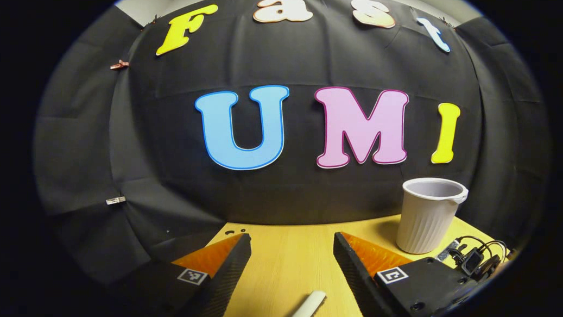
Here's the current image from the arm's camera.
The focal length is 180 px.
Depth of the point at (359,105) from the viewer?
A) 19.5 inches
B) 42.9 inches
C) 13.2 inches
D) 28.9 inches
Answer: A
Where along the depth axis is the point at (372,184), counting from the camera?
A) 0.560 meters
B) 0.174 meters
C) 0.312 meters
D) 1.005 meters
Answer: A
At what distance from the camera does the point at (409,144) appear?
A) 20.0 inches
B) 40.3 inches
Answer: A
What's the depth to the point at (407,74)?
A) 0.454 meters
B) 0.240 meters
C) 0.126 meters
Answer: A
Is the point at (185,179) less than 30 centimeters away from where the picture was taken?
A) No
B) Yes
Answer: A
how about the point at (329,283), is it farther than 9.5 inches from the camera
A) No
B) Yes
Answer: B
